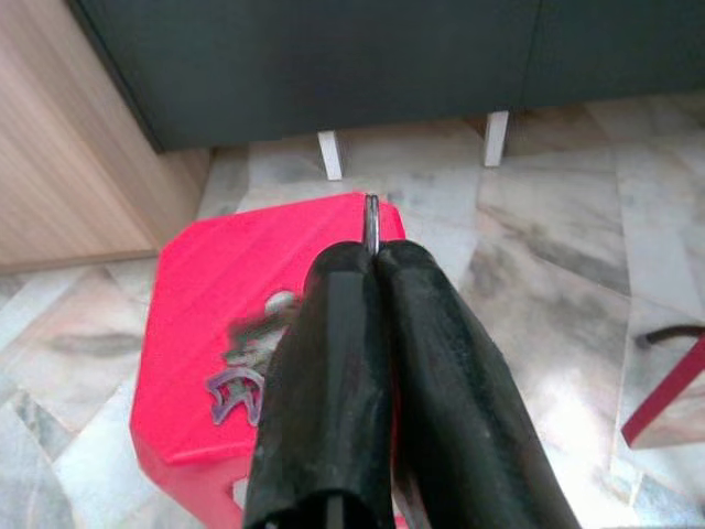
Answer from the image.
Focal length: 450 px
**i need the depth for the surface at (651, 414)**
Approx. 42.5 cm.

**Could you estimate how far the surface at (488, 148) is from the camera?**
Approx. 107.0 cm.

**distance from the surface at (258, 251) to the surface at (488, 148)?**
Approx. 79.1 cm.

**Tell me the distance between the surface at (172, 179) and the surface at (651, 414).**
Approx. 98.9 cm.

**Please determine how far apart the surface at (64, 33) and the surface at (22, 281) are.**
Approx. 65.1 cm.

